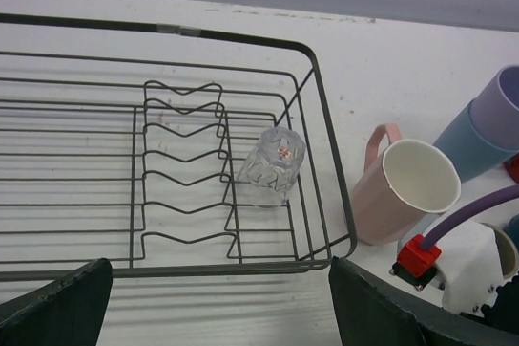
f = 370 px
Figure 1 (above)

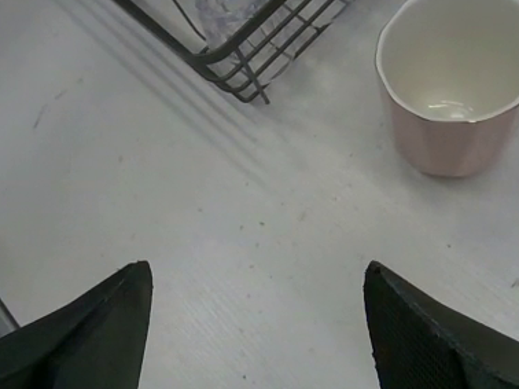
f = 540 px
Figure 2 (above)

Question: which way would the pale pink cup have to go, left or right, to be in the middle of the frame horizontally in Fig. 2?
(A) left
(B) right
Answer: (A) left

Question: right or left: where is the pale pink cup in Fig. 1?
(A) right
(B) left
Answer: (A) right

